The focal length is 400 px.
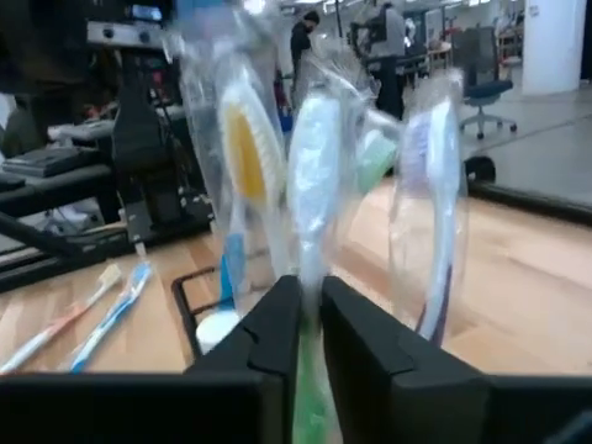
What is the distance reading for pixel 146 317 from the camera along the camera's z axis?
38.1 centimetres

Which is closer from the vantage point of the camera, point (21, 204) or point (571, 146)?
point (21, 204)

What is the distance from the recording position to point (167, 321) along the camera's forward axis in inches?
14.53

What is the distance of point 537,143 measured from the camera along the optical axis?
3871 mm

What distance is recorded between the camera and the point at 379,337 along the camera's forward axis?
7.0 cm

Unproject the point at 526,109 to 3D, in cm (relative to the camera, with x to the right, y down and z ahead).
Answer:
(294.0, -144.7, 528.9)

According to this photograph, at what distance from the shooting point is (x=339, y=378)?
0.08m

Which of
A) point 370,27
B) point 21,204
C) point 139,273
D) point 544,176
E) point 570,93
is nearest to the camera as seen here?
point 139,273

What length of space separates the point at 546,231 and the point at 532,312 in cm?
15.5

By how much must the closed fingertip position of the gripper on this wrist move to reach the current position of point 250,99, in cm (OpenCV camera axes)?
(-2.1, -6.5, 4.0)

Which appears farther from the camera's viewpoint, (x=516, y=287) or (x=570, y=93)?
(x=570, y=93)

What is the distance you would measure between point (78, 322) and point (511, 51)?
21.791 ft

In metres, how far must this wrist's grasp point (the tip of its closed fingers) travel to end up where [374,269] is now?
0.31

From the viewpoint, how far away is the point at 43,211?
0.84 m

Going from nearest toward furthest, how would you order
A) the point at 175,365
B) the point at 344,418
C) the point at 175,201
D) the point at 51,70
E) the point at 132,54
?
the point at 344,418 → the point at 51,70 → the point at 132,54 → the point at 175,365 → the point at 175,201

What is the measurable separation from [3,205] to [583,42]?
6.74 m

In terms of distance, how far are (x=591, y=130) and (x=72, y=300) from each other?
4.76 meters

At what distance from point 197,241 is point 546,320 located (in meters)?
0.41

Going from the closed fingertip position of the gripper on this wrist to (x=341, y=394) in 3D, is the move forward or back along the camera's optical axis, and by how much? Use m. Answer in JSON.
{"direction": "back", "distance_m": 0.026}

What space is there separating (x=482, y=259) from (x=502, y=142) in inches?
164.15

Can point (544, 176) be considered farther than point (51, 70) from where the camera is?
Yes

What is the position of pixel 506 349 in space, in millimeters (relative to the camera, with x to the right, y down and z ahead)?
(141, 86, 276)

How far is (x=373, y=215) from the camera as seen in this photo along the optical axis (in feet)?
1.77

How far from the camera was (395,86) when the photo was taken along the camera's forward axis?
4635mm

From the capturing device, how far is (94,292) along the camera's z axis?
0.45 metres

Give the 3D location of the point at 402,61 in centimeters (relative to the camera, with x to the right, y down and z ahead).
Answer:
(119.2, -181.0, 456.8)

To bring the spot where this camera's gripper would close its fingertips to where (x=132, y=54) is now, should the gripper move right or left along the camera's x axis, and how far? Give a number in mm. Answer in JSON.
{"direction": "left", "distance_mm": 108}
